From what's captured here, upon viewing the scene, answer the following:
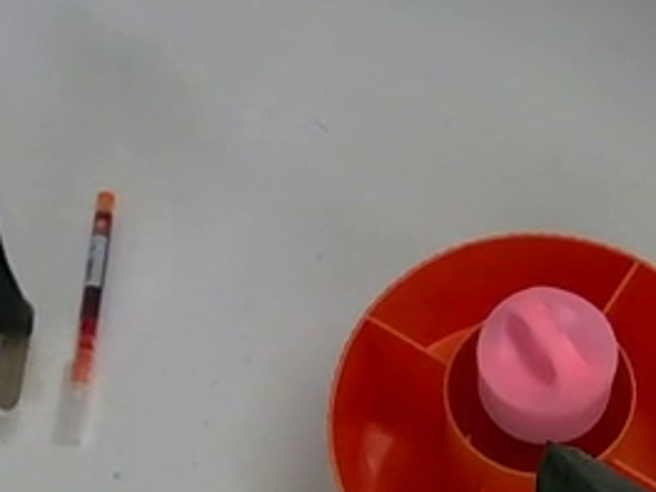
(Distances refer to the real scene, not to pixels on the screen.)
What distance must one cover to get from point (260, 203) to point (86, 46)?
162 mm

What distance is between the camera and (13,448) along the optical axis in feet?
1.530

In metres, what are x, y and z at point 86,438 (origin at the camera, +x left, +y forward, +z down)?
(0.116, 0.464, 0.092)

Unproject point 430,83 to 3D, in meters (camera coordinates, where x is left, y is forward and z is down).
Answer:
(-0.055, 0.545, -0.086)

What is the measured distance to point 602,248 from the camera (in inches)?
14.75

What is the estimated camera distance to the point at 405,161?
52.2 cm

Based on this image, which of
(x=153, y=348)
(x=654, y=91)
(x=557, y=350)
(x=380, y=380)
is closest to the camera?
(x=557, y=350)

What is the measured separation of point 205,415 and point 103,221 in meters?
0.126

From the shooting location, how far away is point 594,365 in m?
0.286

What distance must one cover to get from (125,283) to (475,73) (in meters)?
0.218

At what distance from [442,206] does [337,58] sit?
0.115 metres

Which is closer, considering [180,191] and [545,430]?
[545,430]

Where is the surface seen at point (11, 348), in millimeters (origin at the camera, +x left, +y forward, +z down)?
(148, 453, 48)

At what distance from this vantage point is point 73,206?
536mm

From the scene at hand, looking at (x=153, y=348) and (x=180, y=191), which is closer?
(x=153, y=348)

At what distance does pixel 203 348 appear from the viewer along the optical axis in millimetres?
481

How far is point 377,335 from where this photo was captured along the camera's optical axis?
1.212 feet

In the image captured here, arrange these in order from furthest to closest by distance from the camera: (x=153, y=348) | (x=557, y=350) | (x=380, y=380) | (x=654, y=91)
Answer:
1. (x=654, y=91)
2. (x=153, y=348)
3. (x=380, y=380)
4. (x=557, y=350)

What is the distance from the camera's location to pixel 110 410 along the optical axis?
47.0cm

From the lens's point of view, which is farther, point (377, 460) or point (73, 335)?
point (73, 335)

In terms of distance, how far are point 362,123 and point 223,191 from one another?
0.083 m

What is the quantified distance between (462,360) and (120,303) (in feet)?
0.745

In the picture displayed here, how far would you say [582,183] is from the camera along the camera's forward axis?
0.501m
